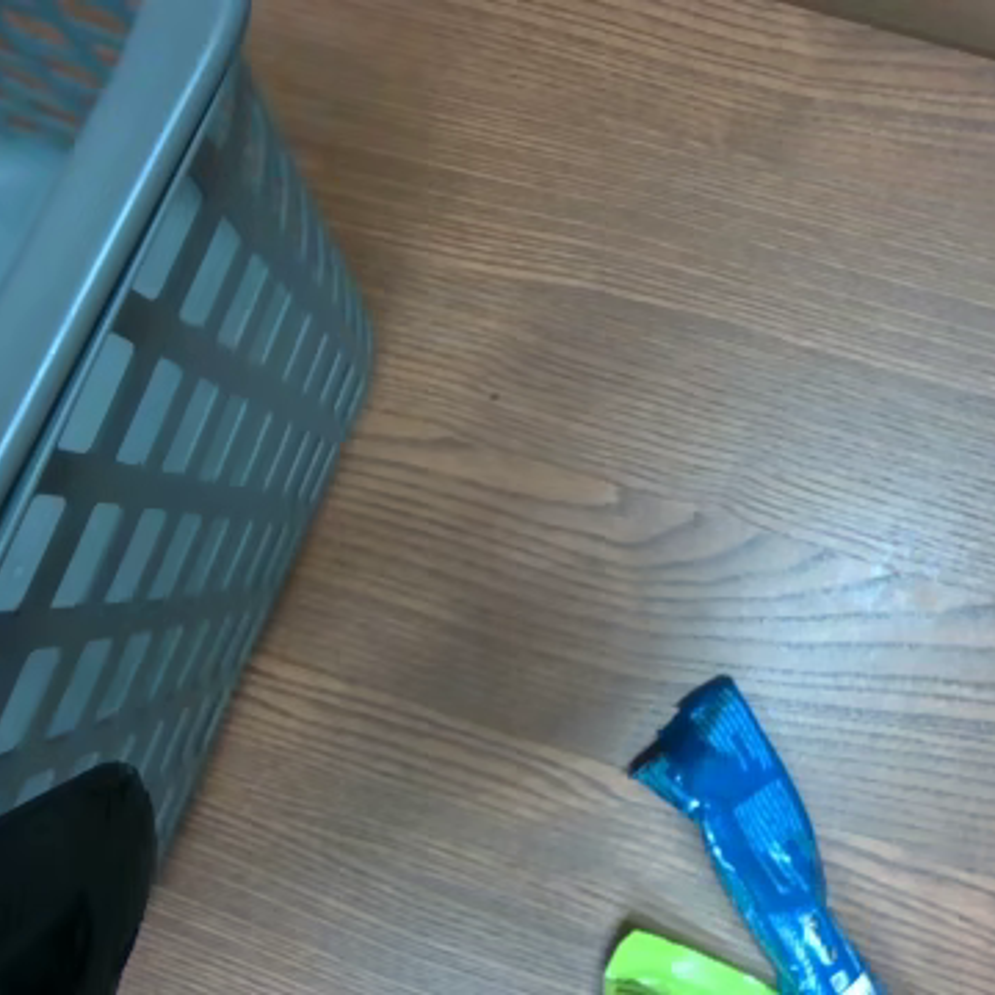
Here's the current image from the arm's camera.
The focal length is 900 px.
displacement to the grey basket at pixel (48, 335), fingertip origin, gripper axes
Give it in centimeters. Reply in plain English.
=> 9.4 cm to the left, 3.1 cm up and 7.6 cm forward, relative to the hand.
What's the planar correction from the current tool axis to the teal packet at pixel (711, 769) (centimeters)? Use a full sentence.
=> The gripper should go 4.3 cm to the right and 19.8 cm down.
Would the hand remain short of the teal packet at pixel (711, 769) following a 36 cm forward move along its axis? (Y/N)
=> N.
